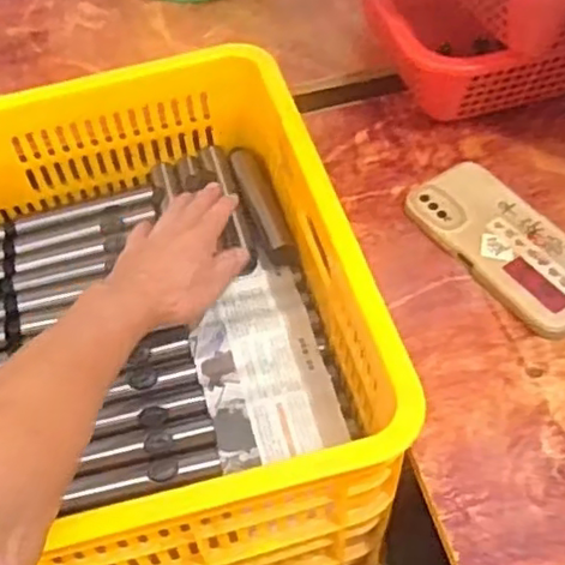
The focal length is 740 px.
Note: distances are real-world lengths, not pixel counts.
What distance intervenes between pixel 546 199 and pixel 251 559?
37.7 cm

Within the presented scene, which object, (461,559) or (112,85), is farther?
(112,85)

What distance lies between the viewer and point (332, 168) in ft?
2.18

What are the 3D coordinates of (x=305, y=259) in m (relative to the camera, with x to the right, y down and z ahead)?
(0.020, -0.021, 0.667)

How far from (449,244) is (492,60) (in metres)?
0.15

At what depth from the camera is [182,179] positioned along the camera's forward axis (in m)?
0.74

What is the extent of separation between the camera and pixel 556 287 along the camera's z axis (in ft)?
1.87

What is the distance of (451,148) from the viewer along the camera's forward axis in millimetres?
674

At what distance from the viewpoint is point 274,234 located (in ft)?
2.22

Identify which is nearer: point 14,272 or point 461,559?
point 461,559

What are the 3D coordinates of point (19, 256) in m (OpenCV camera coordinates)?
(-0.250, -0.025, 0.689)

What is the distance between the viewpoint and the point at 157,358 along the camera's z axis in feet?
1.99

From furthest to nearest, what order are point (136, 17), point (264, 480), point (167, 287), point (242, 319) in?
1. point (136, 17)
2. point (242, 319)
3. point (167, 287)
4. point (264, 480)

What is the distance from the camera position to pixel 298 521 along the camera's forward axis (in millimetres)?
524

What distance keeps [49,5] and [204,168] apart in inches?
11.63

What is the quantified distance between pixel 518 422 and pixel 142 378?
0.28 m

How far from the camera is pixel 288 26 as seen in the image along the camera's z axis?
782mm

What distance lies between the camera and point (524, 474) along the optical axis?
1.661 feet

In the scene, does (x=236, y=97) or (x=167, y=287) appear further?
(x=236, y=97)

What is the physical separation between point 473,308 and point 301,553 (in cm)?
22.9

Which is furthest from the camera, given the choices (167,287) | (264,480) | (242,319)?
(242,319)

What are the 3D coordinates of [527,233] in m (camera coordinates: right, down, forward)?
(0.195, -0.040, 0.609)

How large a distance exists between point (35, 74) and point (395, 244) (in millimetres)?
421
